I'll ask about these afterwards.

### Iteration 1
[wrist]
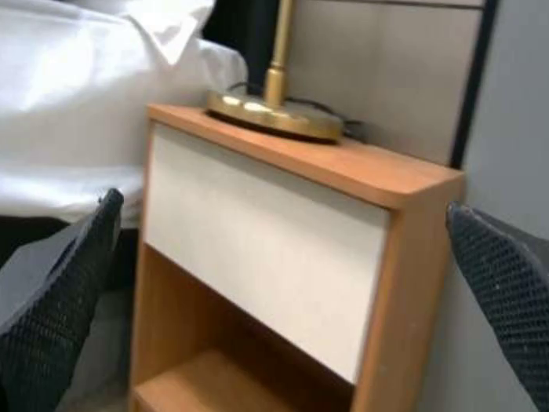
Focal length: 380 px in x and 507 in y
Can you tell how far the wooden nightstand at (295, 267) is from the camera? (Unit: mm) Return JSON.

{"result_mm": 441}

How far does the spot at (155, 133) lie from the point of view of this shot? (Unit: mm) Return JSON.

{"result_mm": 554}

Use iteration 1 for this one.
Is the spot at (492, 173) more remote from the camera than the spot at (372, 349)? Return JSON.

{"result": true}


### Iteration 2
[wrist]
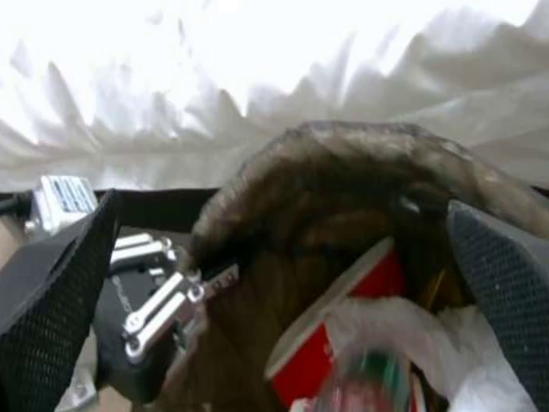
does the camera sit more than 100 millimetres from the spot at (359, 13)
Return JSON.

{"result": true}

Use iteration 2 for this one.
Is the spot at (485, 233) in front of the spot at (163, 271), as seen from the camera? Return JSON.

{"result": true}

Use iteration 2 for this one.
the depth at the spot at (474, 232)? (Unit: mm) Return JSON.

{"result_mm": 107}

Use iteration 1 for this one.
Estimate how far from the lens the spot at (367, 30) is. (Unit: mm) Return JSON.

{"result_mm": 699}

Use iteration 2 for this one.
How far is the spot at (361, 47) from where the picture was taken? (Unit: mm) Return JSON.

{"result_mm": 204}

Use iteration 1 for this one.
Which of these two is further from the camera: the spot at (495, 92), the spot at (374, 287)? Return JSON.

{"result": "spot at (495, 92)"}

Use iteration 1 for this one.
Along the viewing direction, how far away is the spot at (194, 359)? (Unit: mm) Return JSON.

{"result_mm": 682}

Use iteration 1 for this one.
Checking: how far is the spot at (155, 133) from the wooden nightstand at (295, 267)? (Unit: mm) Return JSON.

{"result_mm": 263}

